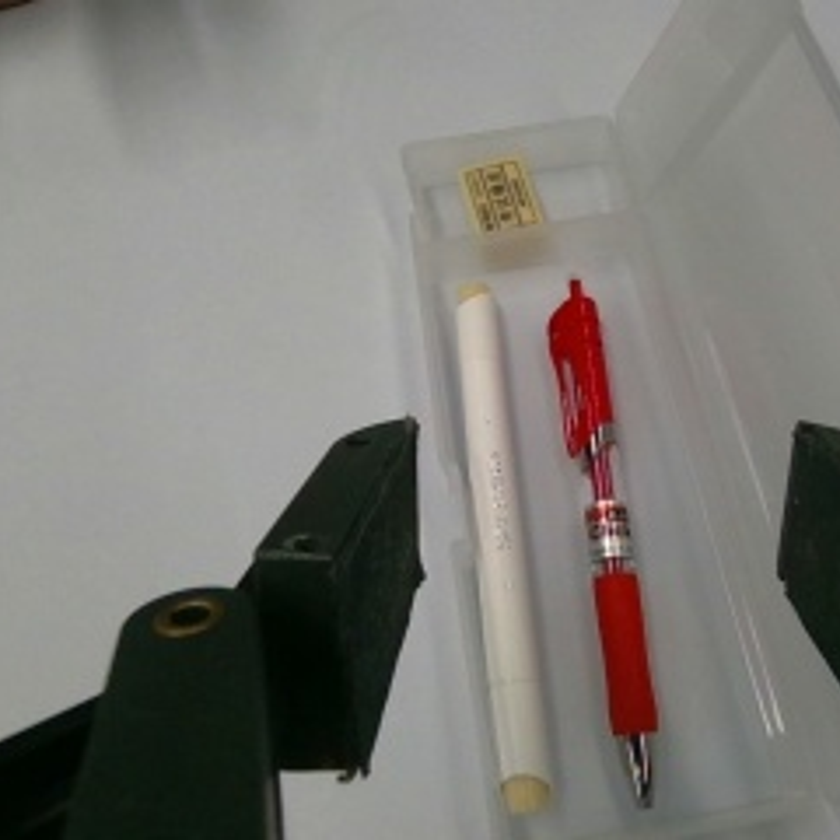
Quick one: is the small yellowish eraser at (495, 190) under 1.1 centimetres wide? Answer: No
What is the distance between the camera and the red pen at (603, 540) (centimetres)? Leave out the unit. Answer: 19.8
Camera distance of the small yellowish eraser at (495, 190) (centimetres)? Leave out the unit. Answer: 24.8
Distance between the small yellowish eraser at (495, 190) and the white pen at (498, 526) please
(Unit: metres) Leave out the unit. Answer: 0.112
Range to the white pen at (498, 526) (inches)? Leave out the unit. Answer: 8.1
